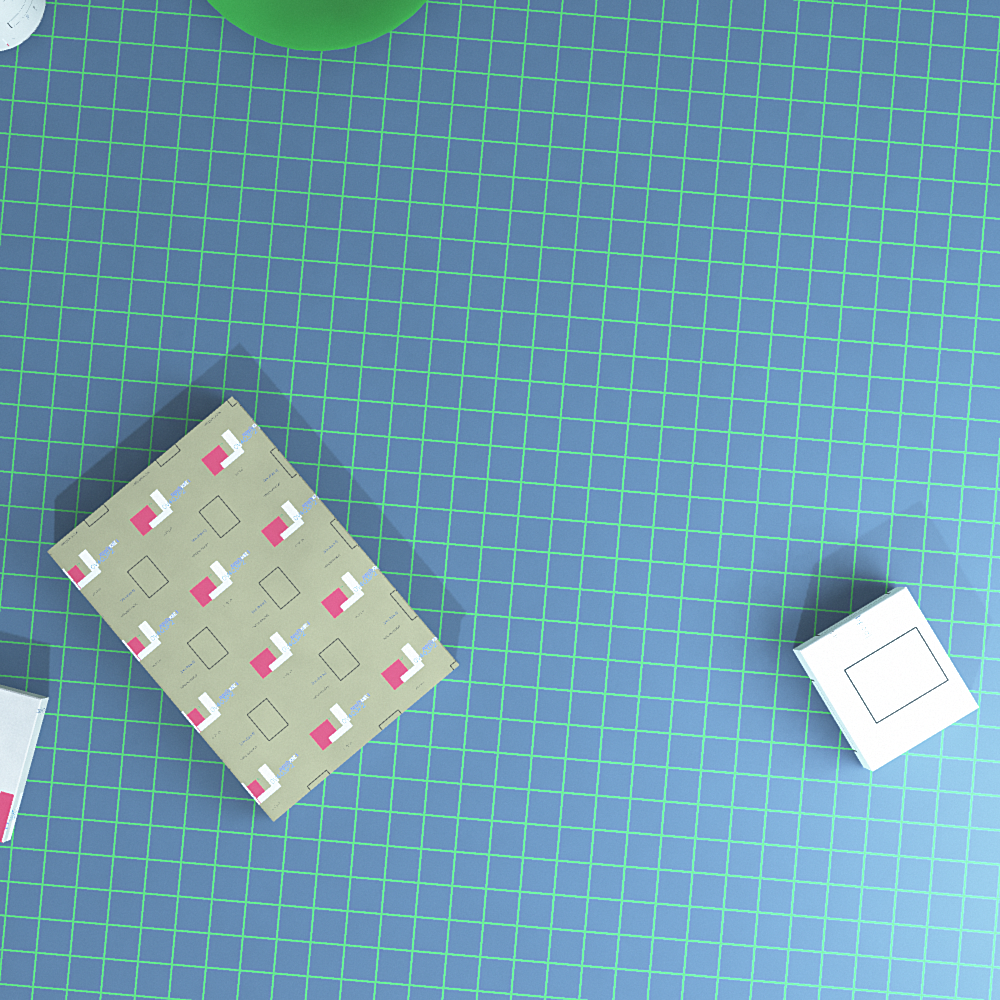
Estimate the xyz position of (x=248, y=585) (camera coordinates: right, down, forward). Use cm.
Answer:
(-14.6, 5.0, 169.3)

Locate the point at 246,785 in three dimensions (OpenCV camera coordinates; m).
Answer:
(-0.147, 0.165, 1.689)

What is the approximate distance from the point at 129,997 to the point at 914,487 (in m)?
0.55

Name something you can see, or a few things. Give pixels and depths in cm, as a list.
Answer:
- box [885,678]: 167.5 cm

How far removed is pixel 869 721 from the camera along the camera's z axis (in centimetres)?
167.4

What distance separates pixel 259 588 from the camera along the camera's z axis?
169.3cm

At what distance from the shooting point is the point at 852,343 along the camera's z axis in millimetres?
1724

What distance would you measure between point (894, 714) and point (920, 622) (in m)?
0.06

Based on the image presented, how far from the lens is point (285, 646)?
5.551ft

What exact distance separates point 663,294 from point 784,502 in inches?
5.59

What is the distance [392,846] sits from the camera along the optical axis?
5.621 ft

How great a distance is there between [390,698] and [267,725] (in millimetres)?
73

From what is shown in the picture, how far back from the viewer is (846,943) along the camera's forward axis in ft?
5.61

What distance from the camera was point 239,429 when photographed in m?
1.70

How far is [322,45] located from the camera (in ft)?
5.62
